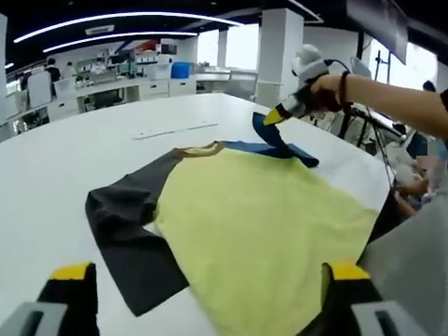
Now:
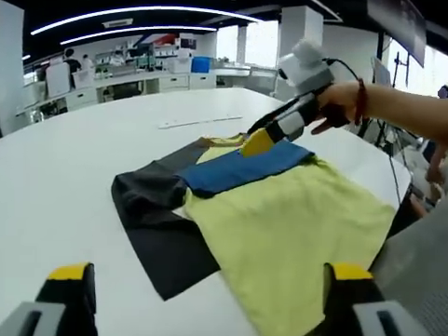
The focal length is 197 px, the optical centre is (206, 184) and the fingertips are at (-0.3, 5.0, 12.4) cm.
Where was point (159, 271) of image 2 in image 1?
[131, 289]
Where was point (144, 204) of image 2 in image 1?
[116, 221]
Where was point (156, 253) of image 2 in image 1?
[128, 270]
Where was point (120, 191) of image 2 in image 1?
[93, 207]
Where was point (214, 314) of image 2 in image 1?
[185, 330]
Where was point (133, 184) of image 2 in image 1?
[105, 201]
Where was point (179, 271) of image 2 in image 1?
[149, 288]
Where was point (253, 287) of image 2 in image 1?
[224, 302]
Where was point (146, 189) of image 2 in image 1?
[118, 205]
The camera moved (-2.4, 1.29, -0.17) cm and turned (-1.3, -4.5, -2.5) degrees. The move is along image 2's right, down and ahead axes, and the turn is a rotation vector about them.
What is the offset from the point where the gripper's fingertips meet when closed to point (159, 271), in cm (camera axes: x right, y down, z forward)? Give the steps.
Match in image 1: (131, 289)
Lens distortion: too large to triangulate
Depth by eye: about 20.7 cm
Right of the camera: about -5.5 cm
Down from the camera: about 10.0 cm
Offset = (right, down, depth) - fingertips = (-5.5, 10.0, 20.7) - (-0.3, 5.0, 12.4) = (-5.2, 5.0, 8.3) cm
If I closed now, would that point be between the fingertips? no
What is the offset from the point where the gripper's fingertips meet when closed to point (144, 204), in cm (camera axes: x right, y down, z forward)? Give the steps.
Match in image 1: (116, 221)
Lens distortion: too large to triangulate
Depth by eye: about 27.5 cm
Right of the camera: about -9.0 cm
Down from the camera: about 2.8 cm
Offset = (right, down, depth) - fingertips = (-9.0, 2.8, 27.5) - (-0.3, 5.0, 12.4) = (-8.7, -2.2, 15.1) cm
If I closed now, would that point be between the fingertips? no
